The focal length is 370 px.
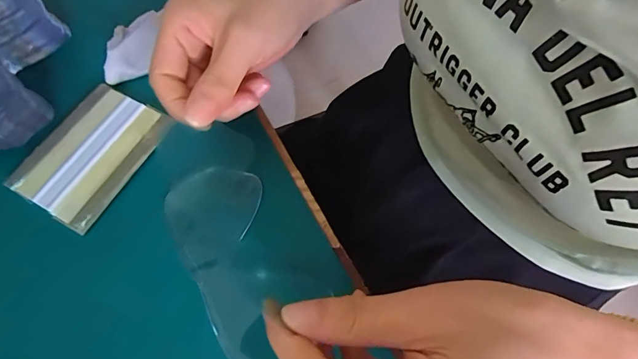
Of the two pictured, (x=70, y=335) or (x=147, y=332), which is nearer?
(x=70, y=335)

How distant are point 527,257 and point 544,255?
0.012 metres

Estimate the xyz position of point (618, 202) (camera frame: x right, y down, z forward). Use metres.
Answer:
(0.123, 0.010, 0.166)

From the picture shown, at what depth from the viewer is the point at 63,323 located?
659mm

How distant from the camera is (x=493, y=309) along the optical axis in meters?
0.149

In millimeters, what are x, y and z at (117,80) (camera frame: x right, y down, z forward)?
(-156, -76, 277)

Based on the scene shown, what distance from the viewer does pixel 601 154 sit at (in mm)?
163

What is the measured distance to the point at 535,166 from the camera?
0.187m

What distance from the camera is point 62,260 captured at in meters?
0.634

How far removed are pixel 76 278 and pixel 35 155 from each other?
53.2 cm

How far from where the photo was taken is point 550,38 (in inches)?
6.62

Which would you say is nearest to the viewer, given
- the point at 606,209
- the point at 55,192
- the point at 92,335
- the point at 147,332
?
the point at 606,209

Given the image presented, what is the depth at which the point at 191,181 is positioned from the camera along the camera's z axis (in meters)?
0.250

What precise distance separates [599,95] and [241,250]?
19.1cm

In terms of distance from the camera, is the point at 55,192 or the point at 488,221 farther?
the point at 488,221

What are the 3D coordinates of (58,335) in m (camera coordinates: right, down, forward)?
(-0.496, 0.296, 0.654)

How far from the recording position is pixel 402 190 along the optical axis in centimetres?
33.6

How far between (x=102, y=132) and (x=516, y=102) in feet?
0.847

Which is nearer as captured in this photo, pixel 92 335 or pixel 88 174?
pixel 88 174

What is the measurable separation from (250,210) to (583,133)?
0.578 ft

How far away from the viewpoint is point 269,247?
0.236 meters

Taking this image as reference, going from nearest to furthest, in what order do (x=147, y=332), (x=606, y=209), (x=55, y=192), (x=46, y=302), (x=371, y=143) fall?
(x=606, y=209)
(x=55, y=192)
(x=371, y=143)
(x=46, y=302)
(x=147, y=332)

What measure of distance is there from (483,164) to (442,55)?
92mm
